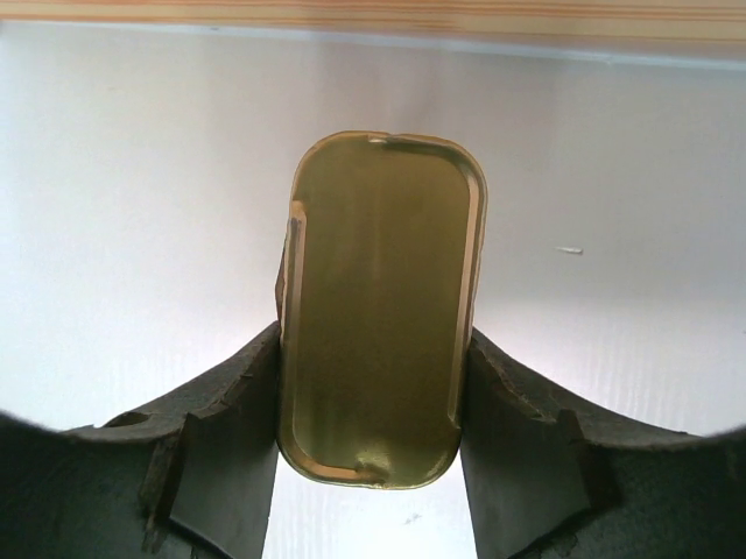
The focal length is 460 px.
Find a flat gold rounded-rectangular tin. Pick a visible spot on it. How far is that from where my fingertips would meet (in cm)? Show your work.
Where the fingertips would meet: at (370, 331), depth ~ 14.9 cm
Flat gold rounded-rectangular tin: at (379, 291), depth ~ 11.7 cm
Ahead = object depth - fingertip depth = 11.7 - 14.9 = -3.2 cm
Right of the fingertips ~ 0.3 cm
Down from the fingertips ~ -1.4 cm
Total distance = sqrt(ahead**2 + right**2 + down**2) = sqrt((-3.2)**2 + 0.3**2 + (-1.4)**2) = 3.5 cm
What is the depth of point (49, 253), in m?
0.24
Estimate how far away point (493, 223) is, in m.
0.21
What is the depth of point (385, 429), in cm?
11.8
